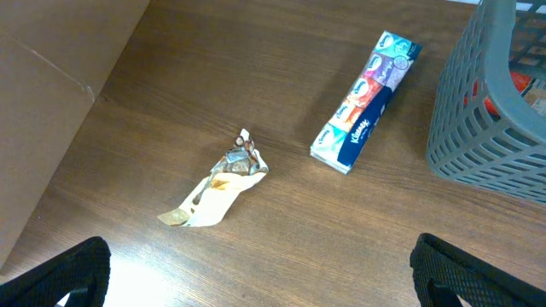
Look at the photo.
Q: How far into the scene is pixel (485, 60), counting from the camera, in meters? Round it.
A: 0.23 m.
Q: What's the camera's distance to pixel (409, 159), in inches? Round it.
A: 19 in.
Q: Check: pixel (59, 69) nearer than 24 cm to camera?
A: No.
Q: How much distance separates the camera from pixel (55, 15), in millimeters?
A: 483 mm.
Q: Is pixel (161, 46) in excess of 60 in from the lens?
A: No.
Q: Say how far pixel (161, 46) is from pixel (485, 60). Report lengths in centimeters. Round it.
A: 62 cm.
